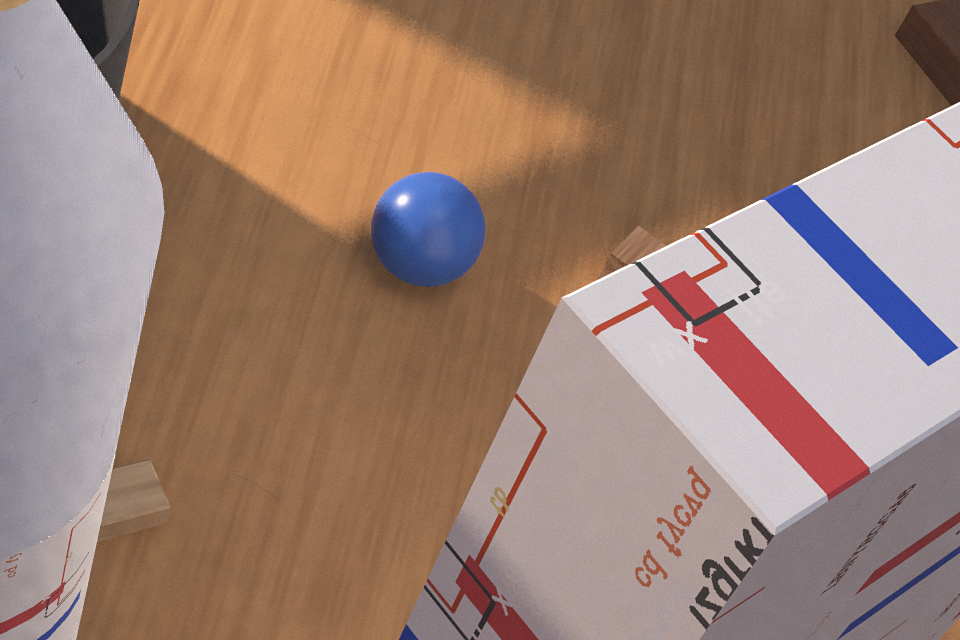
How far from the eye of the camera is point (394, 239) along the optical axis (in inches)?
26.99

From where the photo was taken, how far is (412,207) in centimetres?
68.3

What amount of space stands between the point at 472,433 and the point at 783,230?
346 mm

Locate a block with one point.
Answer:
(133, 501)

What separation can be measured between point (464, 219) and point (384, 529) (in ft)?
0.394

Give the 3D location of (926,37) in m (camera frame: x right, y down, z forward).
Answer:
(0.206, -0.131, 0.871)

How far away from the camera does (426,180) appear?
690 millimetres

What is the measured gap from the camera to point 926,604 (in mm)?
500

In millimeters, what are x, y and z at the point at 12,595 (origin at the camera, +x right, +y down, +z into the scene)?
(-109, 64, 438)

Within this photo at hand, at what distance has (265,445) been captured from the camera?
64.9cm

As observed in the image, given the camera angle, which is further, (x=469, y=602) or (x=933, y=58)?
(x=933, y=58)

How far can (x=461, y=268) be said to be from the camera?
0.694m

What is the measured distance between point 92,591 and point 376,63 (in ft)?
0.917

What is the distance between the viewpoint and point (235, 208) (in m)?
0.713

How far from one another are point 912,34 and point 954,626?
0.315m

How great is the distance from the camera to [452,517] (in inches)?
25.65

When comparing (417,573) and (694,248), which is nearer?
(694,248)

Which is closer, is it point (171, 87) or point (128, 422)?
point (128, 422)
